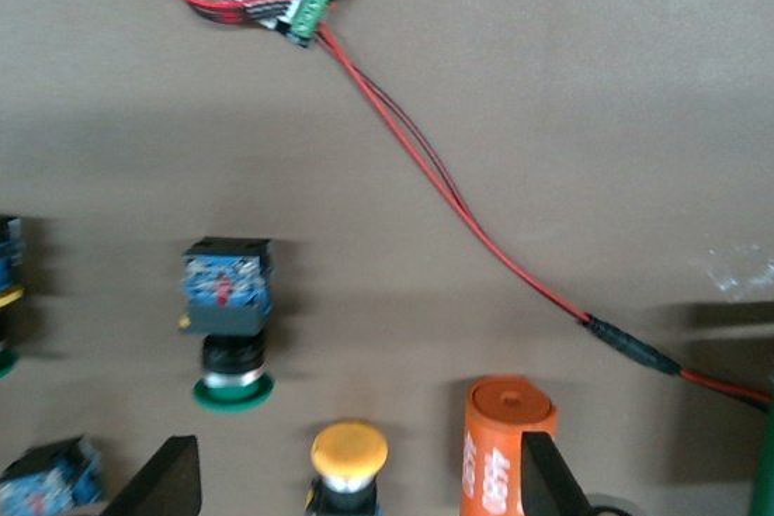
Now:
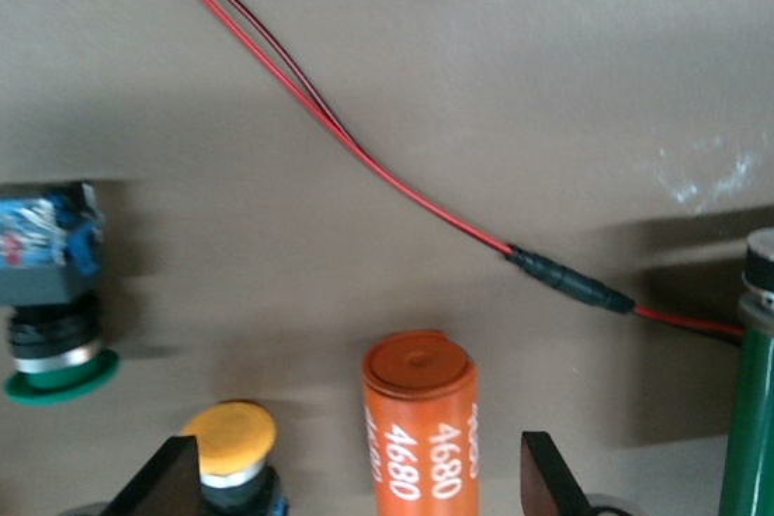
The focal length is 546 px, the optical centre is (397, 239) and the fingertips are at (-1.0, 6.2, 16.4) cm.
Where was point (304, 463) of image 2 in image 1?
[399, 477]
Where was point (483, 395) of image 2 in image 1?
[559, 432]
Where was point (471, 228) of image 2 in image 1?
[558, 299]
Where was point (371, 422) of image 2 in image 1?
[472, 446]
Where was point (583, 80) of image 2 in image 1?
[655, 194]
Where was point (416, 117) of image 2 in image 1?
[526, 212]
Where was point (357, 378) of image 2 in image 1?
[457, 410]
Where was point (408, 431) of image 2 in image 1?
[504, 456]
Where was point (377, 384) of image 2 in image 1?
[479, 416]
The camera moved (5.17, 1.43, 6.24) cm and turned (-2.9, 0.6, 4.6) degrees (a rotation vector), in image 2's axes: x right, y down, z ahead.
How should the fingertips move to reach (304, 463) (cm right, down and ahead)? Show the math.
Match in image 1: (399, 477)
Lens distortion: small
Without the rotation = (399, 477) rotated by (2.9, -0.6, -4.6) degrees = (411, 444)
Disparity in x = 411 - 304 = 107 px
Pixels from centre = 411 - 397 = 14 px
Depth = (focal length * move right - pixels from centre * move ahead) / disparity = (546 * 5.17 - 14 * 6.24) / 107 = (2822.82 - 87.36) / 107 = 2735.46 / 107 = 25.6 cm
Right of the camera = (x - centre x) * depth / focal length = (304 - 397) * 25.6 / 546 = -4.4 cm
Down from the camera = (y - centre y) * depth / focal length = (463 - 239) * 25.6 / 546 = 10.5 cm
From the fingertips = (right, down, depth) - fingertips = (-4.4, 10.5, 25.6) - (-1.0, 6.2, 16.4) = (-3.4, 4.3, 9.2) cm
Between the fingers? no
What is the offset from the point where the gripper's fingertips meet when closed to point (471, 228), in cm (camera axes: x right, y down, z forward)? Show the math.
Match in image 1: (558, 299)
Lens distortion: small
Without the rotation = (558, 299) rotated by (2.9, -0.6, -4.6) degrees = (554, 258)
Disparity in x = 554 - 471 = 83 px
Pixels from centre = 554 - 397 = 157 px
Depth = (focal length * move right - pixels from centre * move ahead) / disparity = (546 * 5.17 - 157 * 6.24) / 83 = (2822.82 - 979.68) / 83 = 1843.14 / 83 = 22.2 cm
Right of the camera = (x - centre x) * depth / focal length = (471 - 397) * 22.2 / 546 = 3.0 cm
Down from the camera = (y - centre y) * depth / focal length = (228 - 239) * 22.2 / 546 = -0.4 cm
From the fingertips = (right, down, depth) - fingertips = (3.0, -0.4, 22.2) - (-1.0, 6.2, 16.4) = (4.0, -6.6, 5.8) cm
Between the fingers? no
